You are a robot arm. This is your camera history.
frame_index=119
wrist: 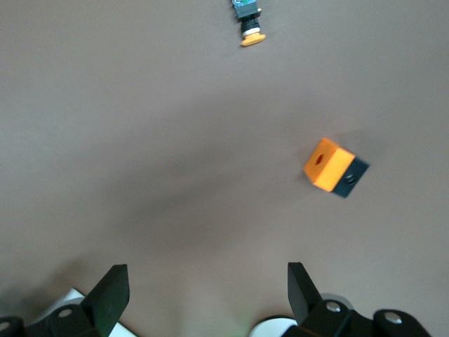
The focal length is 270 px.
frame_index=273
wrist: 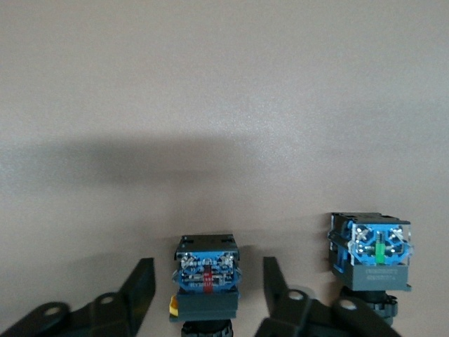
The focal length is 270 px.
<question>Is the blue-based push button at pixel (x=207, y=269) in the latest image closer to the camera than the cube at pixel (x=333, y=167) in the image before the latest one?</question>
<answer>Yes</answer>
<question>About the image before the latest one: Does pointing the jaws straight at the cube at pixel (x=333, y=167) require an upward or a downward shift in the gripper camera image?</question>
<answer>Up</answer>
